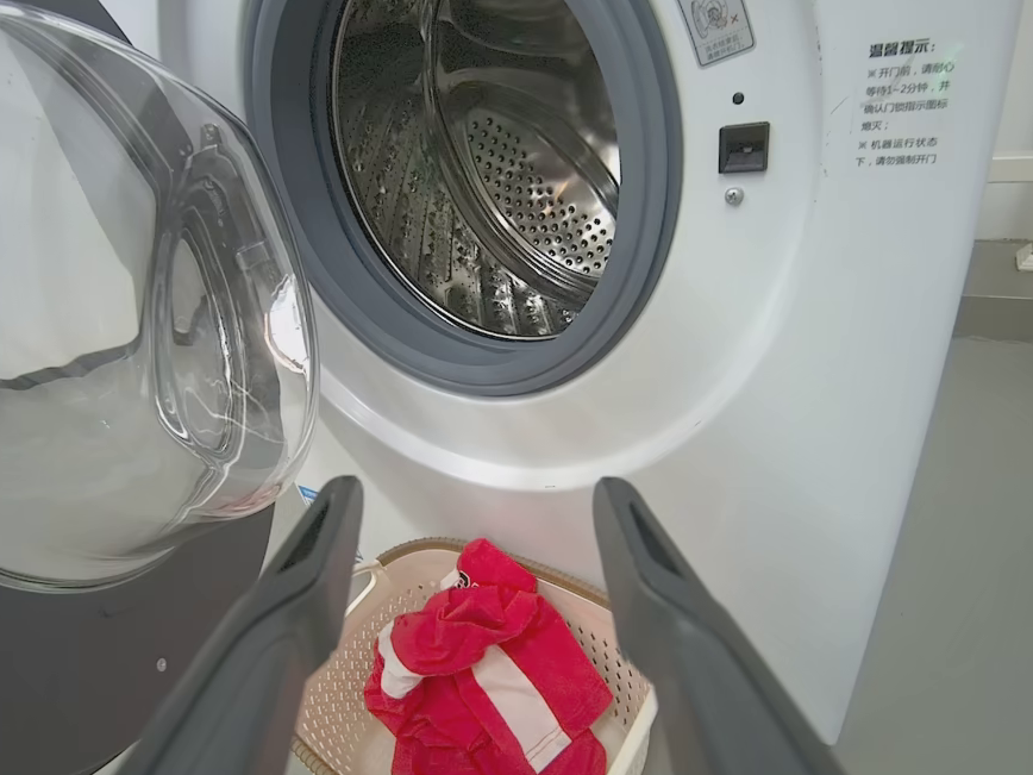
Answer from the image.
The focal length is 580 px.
Input: Suppose the printed notice gets flicked horizontally so it crosses the whole picture before leaving. Does it go right or left?
Output: left
Input: If this photo were printed as a transparency, would the printed notice appear on the right or left when viewed face-down?
Output: left
